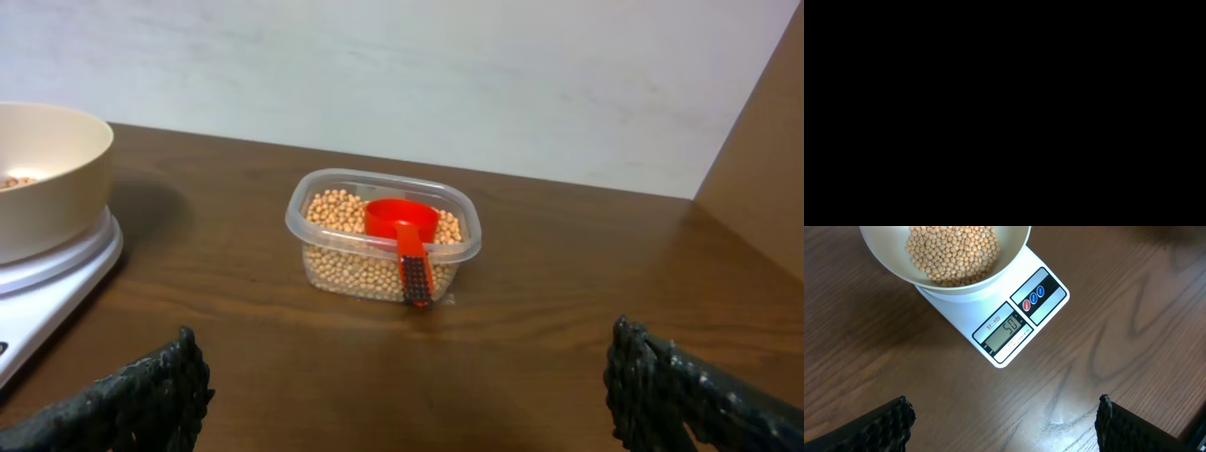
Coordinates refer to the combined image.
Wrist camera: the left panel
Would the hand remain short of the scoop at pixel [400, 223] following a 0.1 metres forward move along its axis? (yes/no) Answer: yes
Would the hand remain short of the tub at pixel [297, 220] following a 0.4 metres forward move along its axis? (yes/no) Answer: no
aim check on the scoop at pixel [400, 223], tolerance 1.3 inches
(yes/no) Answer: no
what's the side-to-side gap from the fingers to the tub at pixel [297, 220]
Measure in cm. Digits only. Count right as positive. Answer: -7.7
